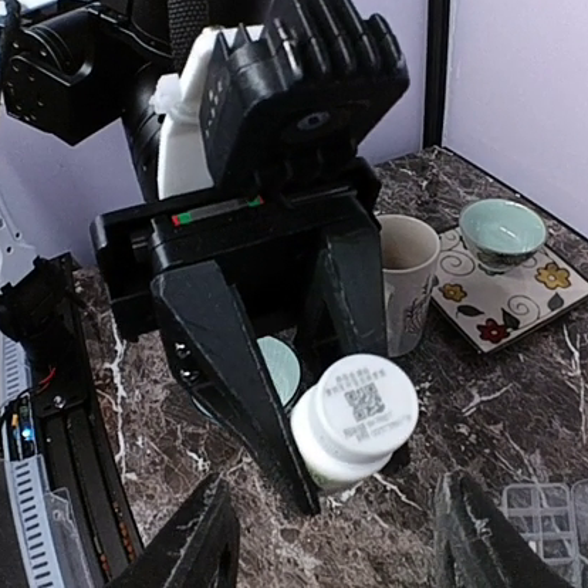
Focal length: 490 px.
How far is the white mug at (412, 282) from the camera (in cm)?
55.5
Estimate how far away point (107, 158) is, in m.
0.67
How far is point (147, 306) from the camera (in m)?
0.15
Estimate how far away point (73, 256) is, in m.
0.72
